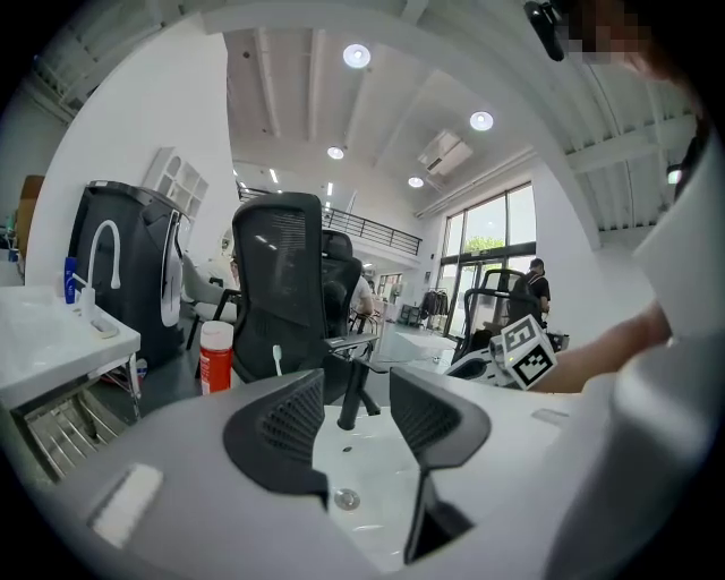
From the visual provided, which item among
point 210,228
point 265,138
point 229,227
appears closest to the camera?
point 210,228

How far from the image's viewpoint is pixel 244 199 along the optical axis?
538.7 centimetres

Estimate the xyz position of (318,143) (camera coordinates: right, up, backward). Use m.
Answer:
(-1.562, 5.500, -5.287)

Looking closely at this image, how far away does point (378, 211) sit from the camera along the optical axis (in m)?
6.495

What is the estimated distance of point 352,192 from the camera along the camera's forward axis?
240.77 inches

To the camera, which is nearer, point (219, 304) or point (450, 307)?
point (219, 304)

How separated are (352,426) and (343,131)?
750.4cm

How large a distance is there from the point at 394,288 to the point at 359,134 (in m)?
5.982

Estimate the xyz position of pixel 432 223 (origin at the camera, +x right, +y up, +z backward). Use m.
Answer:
(3.021, 2.676, -6.614)

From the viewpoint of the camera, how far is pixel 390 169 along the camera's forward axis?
599.0 centimetres

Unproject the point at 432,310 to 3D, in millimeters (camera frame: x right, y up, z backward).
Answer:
(2368, -773, -5339)

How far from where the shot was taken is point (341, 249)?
1063mm

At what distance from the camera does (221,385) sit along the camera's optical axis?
0.239 meters

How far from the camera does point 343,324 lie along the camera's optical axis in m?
1.149

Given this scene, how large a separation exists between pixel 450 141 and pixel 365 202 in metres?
3.663

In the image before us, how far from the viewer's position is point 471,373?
0.275 m

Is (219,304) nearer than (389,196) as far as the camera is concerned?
Yes

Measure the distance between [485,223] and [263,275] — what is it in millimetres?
6130

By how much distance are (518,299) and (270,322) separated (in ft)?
4.281

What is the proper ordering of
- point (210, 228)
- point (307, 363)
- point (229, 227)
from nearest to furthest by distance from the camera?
point (307, 363)
point (210, 228)
point (229, 227)

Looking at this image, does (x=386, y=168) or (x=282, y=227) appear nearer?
(x=282, y=227)

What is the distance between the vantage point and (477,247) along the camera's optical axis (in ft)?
15.327

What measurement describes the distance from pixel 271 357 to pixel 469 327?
1259 mm
